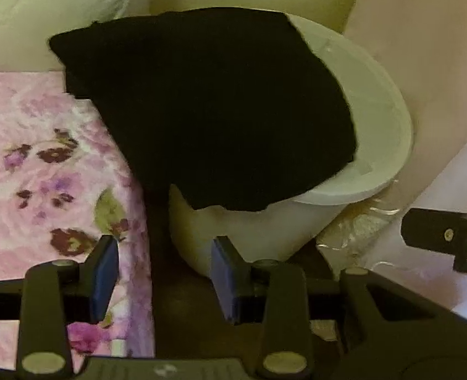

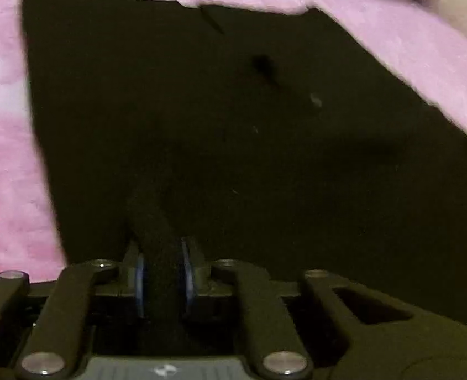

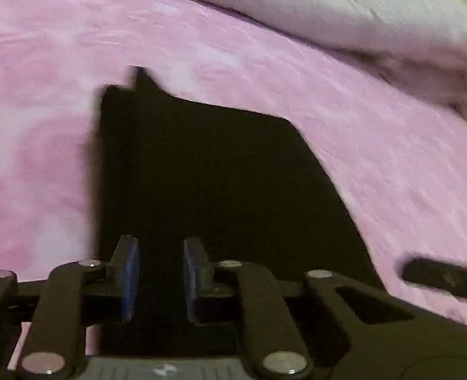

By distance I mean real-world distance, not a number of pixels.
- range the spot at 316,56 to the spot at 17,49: 0.630 m
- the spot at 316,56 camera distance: 0.833 m
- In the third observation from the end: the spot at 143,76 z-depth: 0.556 m
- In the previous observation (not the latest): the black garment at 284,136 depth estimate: 0.263 m
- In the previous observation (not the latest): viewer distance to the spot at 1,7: 0.309 m
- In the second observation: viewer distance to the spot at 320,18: 0.510 m
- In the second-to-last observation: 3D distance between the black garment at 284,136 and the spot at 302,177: 0.037 m
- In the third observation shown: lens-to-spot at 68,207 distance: 0.266 m
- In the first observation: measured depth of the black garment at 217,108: 0.567 m
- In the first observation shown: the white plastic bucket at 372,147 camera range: 0.709 m
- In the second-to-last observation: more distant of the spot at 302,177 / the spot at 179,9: The spot at 179,9
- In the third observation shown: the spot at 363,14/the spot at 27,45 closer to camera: The spot at 27,45
